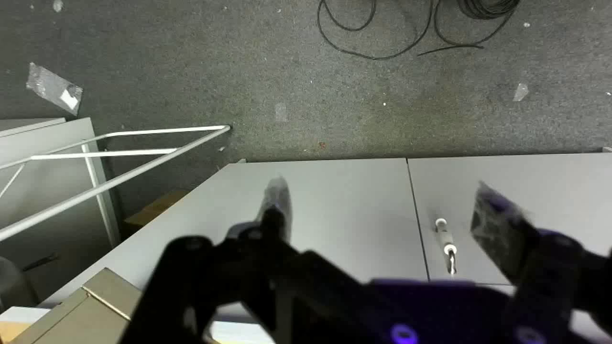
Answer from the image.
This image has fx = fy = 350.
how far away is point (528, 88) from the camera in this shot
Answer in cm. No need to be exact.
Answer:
Close to 104 cm.
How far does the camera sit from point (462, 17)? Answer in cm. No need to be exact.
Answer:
Looks like 102 cm.
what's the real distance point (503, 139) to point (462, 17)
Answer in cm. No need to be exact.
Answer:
Estimated: 39 cm.
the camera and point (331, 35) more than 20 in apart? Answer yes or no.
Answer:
yes
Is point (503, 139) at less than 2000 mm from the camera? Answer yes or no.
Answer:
yes
